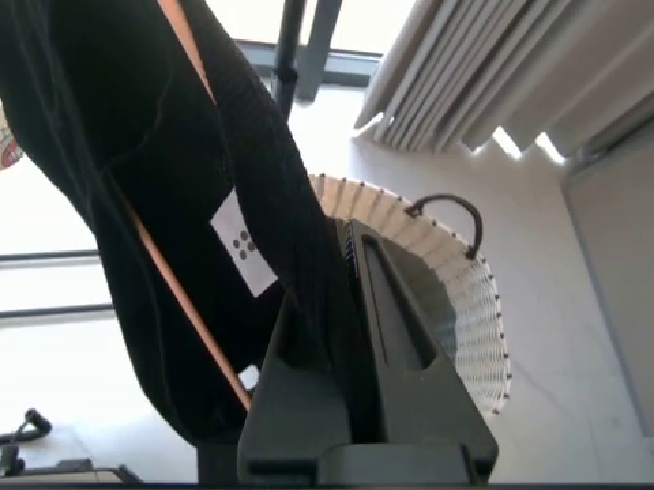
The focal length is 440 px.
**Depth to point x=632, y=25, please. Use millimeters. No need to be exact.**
1095 mm

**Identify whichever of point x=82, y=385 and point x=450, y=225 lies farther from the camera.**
point x=450, y=225

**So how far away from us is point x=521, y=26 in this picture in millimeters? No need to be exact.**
1003 mm

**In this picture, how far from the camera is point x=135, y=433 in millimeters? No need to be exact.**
979 mm

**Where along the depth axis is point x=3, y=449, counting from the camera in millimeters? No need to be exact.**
861 mm

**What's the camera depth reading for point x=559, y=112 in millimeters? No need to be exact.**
1341 mm

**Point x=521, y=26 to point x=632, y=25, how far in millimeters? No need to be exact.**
320 mm

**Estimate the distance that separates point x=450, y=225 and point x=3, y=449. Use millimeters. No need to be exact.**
1228 mm

